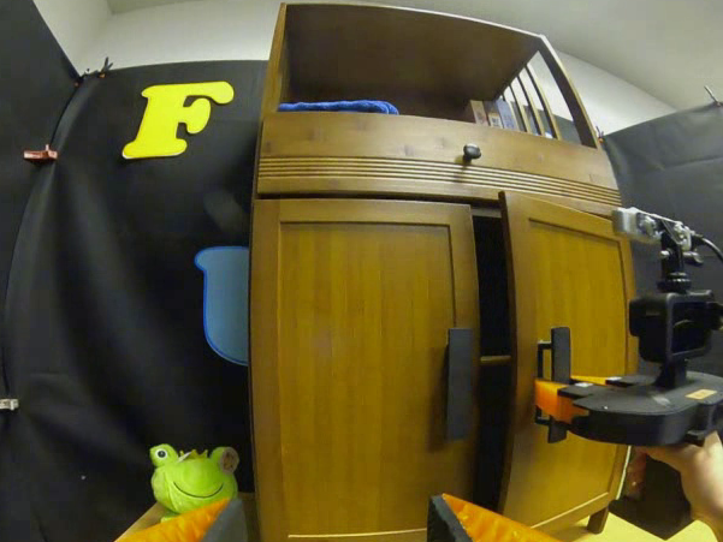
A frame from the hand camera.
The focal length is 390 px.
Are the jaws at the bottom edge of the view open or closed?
They are open, with a wide gap between them.
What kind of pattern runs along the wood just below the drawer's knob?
A band of horizontal grooves runs across the wood there.
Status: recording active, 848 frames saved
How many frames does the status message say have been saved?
848 frames
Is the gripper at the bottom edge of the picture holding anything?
No, there is nothing between its two jaws.
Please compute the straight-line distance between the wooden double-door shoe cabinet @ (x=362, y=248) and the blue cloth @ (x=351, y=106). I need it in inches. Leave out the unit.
12
